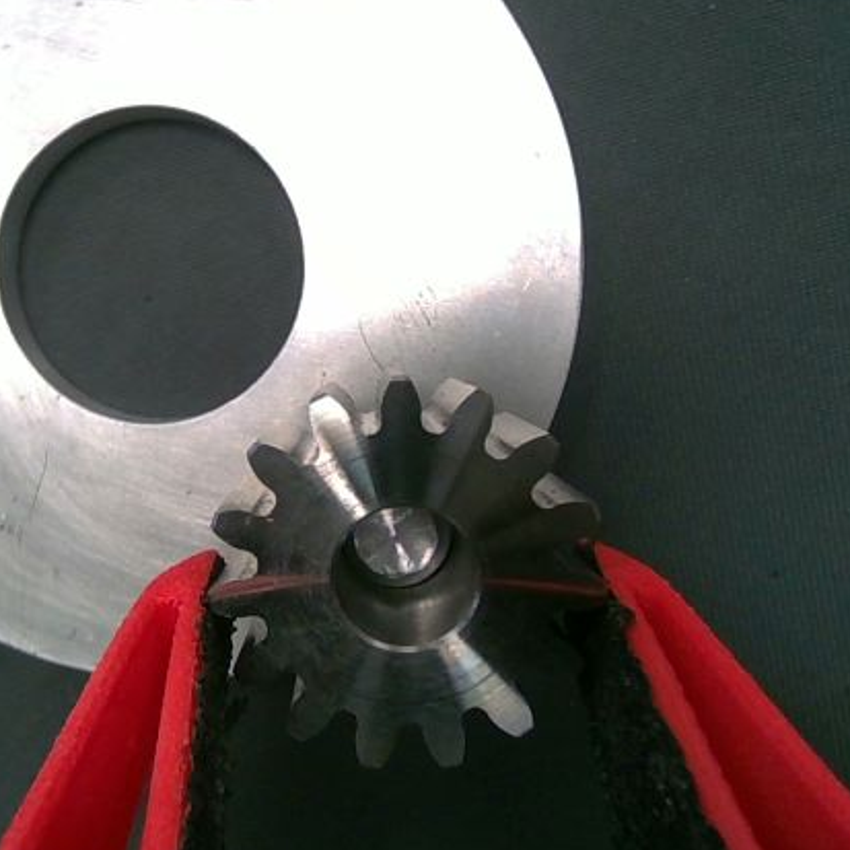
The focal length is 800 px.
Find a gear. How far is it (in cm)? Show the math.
Position in the image: (402, 529)
Edge pixels: (305, 738), (493, 409)
Size in pixels = sqrt((493 - 305)^2 + (738 - 409)^2) = 379 px
Real size: about 4.2 cm
Distance = focal length * real size / size in pixels = 800 * 4.2 / 379 = 8.9 cm
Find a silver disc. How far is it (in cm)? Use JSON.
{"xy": [9, 15], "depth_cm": 12.3}
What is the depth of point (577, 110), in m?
0.123
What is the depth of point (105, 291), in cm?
13.1
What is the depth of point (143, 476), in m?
0.126
